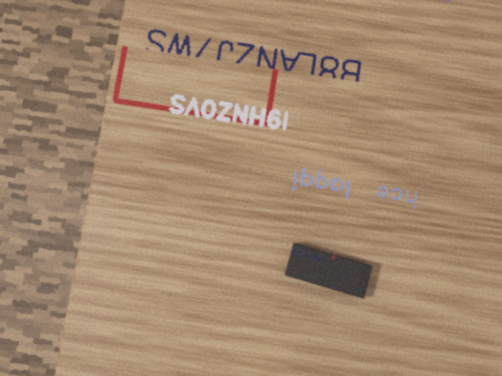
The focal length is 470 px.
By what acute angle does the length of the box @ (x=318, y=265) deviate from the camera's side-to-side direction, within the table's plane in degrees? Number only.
16
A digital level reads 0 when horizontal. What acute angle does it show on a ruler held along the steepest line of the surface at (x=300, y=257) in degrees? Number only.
0
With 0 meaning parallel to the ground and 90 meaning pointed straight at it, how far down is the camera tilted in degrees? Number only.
85
